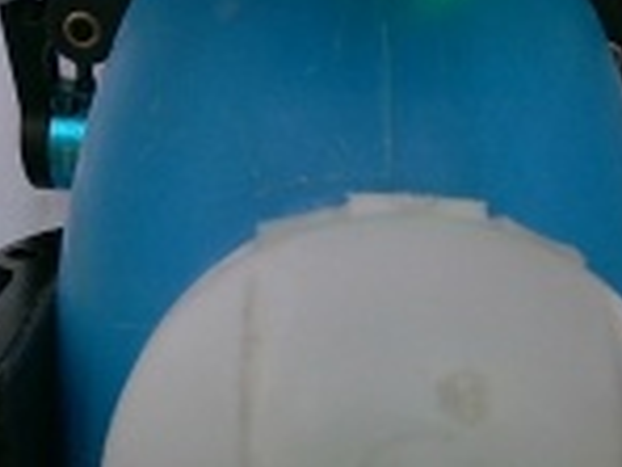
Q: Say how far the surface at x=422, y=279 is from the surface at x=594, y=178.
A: About 2.7 cm
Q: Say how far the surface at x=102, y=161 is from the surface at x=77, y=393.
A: About 2.1 cm
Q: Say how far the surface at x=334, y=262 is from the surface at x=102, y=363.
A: About 2.9 cm
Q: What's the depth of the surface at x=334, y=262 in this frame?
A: About 5.9 cm
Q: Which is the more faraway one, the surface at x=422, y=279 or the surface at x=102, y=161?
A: The surface at x=102, y=161
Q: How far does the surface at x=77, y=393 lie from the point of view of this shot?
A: About 8.2 cm
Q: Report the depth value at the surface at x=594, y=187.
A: About 7.9 cm
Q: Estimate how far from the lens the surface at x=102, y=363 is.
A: About 7.8 cm
